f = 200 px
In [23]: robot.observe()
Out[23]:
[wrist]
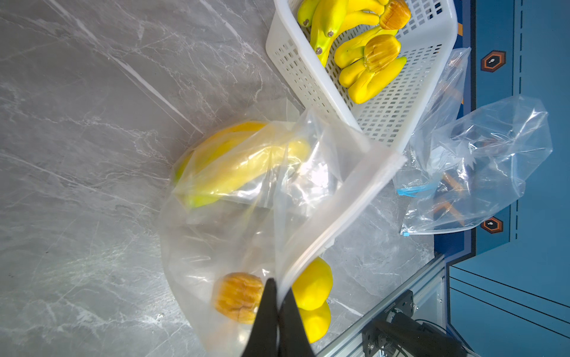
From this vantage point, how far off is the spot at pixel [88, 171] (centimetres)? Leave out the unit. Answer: 20.1
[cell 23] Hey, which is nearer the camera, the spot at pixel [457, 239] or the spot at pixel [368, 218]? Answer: spot at pixel [368, 218]
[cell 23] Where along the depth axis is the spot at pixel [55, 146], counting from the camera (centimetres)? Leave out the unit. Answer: 18.8
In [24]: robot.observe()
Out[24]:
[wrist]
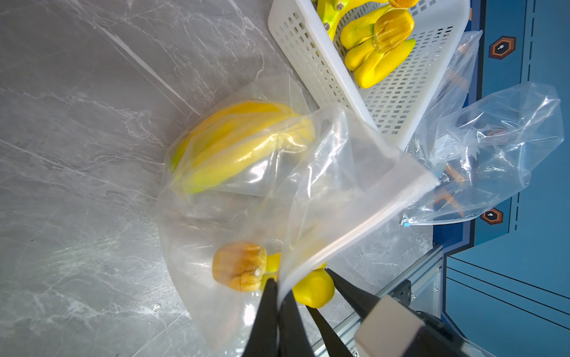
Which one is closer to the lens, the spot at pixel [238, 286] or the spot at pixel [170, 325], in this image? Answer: spot at pixel [238, 286]
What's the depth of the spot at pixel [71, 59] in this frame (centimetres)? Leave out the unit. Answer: 17.8
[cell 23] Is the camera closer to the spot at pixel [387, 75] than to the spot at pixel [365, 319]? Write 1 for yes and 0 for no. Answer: 1
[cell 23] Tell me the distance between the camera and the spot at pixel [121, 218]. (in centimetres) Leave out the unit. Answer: 21.7
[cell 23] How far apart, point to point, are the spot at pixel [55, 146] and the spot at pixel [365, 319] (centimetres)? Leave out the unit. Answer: 58.5
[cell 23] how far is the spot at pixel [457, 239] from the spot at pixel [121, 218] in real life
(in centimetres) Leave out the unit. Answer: 83.6
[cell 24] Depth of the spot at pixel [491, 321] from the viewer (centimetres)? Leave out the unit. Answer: 58.3
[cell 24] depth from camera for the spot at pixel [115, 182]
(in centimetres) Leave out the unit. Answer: 20.2
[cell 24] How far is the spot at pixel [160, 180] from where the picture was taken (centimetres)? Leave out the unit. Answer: 22.1
